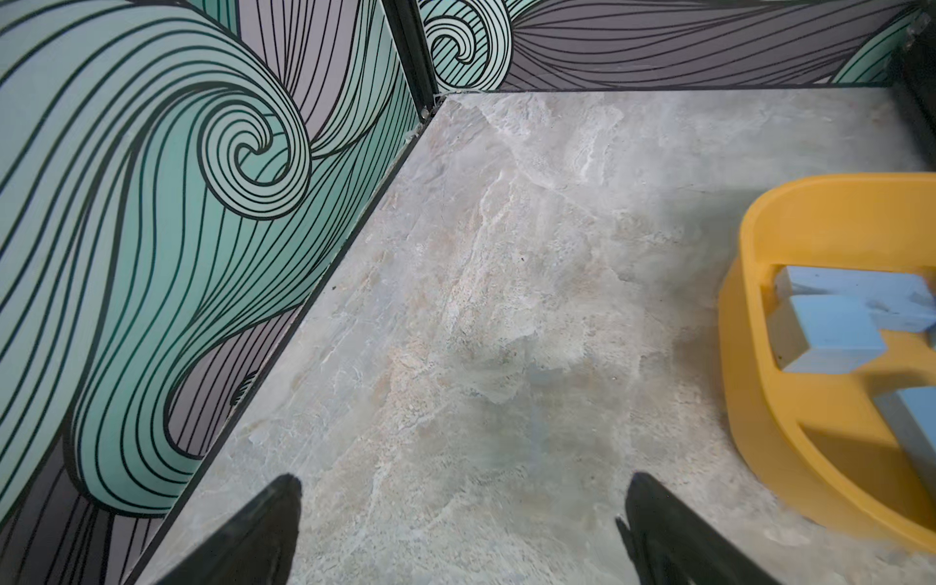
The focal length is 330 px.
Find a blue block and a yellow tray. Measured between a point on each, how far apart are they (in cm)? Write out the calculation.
Blue block: pixel (824, 334), depth ≈ 16.8 cm
Yellow tray: pixel (781, 431), depth ≈ 12.4 cm
Offset across the image ≈ 7.1 cm
Depth offset = 16.8 − 12.4 = 4.4 cm
Straight-line distance = √(offset across the image² + depth offset²) = √(7.1² + 4.4²) = 8.4 cm
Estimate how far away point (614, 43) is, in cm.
36.7
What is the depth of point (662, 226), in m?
0.259
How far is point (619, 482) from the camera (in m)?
0.181
